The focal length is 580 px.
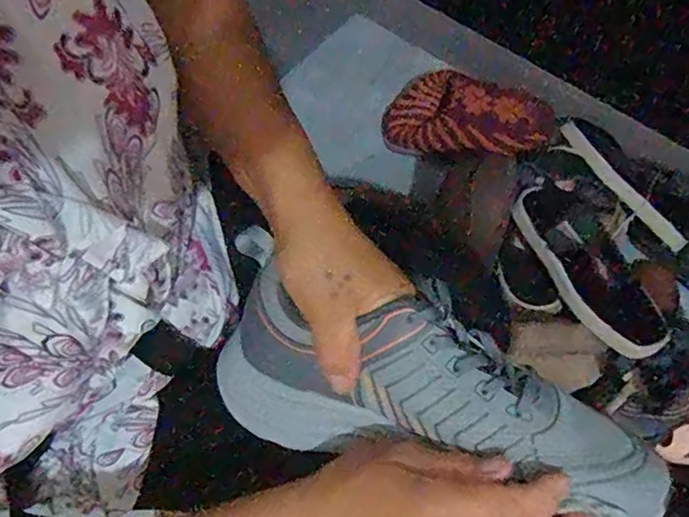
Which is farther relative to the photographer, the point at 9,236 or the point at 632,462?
the point at 632,462

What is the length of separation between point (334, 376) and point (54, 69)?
20.6cm

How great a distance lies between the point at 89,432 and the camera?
0.399 m

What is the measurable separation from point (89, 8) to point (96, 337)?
6.33 inches

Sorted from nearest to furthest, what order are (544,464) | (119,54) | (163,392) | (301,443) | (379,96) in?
(119,54)
(544,464)
(301,443)
(163,392)
(379,96)

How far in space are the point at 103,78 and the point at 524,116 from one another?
595mm

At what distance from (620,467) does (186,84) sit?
31.8cm

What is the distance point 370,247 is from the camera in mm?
324

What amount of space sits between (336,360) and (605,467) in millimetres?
155

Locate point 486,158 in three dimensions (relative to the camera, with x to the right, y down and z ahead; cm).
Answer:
(18.8, -13.2, 76.5)

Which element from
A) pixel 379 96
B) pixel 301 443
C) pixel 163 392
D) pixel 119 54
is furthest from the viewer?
pixel 379 96

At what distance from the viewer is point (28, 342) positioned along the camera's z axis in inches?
10.64

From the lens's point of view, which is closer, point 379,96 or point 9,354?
point 9,354

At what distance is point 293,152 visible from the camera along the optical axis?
335 mm

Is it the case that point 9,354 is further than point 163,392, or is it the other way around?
point 163,392

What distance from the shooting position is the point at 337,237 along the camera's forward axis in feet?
1.041

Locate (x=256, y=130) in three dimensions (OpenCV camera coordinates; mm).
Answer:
(-51, -74, 333)

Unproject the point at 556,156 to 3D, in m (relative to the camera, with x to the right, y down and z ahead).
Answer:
(0.269, -0.130, 0.734)

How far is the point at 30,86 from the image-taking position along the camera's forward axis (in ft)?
0.824

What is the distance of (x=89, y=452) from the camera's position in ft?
1.317

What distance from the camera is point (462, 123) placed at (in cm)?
77.2

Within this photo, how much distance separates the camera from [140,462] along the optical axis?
15.73 inches

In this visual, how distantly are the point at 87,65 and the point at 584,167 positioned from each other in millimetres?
613
